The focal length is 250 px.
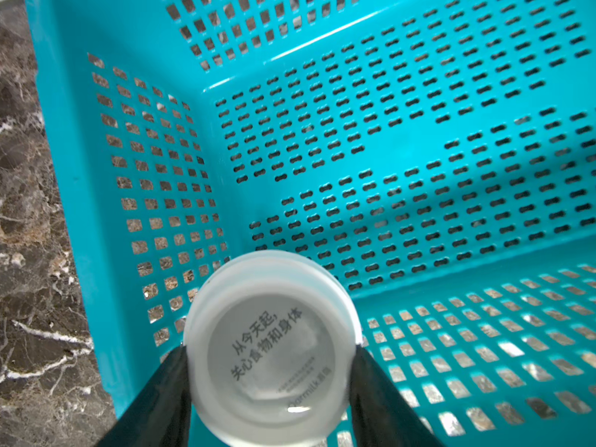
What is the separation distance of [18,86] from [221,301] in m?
0.320

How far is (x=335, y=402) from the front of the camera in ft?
0.301

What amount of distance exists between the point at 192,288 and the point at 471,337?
154 mm

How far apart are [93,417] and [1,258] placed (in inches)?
6.63

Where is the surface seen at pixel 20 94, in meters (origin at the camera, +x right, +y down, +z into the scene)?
(-0.274, -0.120, 0.216)

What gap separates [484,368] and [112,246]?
174 mm

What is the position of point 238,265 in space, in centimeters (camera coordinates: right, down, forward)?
(-2.2, 1.4, 8.7)

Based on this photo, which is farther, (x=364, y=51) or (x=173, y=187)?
(x=364, y=51)

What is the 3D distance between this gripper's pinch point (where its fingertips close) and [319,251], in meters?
0.105

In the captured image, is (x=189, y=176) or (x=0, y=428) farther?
(x=0, y=428)

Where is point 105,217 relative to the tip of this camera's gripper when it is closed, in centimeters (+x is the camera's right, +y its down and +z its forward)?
(-7.5, -5.0, 0.6)

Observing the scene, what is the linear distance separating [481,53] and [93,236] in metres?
0.258

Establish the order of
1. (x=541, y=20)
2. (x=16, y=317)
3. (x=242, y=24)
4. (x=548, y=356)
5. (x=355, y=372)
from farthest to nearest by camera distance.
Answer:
1. (x=16, y=317)
2. (x=541, y=20)
3. (x=242, y=24)
4. (x=548, y=356)
5. (x=355, y=372)

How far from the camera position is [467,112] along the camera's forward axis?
18.9 cm

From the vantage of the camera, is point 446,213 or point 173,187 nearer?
point 173,187

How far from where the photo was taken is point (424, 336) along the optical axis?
15.2 cm

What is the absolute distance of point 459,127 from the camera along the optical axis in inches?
7.36

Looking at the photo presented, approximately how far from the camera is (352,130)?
0.192 meters

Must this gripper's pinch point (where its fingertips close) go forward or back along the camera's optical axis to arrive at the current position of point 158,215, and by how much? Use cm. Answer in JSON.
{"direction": "forward", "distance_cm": 3.5}

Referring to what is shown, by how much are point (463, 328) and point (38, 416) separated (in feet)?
1.167

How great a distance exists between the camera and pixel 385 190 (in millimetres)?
190

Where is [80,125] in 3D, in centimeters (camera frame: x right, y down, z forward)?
(-9.7, -4.1, 10.1)

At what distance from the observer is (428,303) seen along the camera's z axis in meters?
0.174

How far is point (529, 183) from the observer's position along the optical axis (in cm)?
18.4

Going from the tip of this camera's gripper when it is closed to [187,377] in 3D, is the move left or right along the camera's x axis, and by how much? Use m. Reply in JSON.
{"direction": "left", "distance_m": 0.029}

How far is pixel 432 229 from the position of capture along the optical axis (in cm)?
18.8

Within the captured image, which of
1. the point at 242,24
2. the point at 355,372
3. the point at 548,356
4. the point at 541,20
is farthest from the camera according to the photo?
the point at 541,20
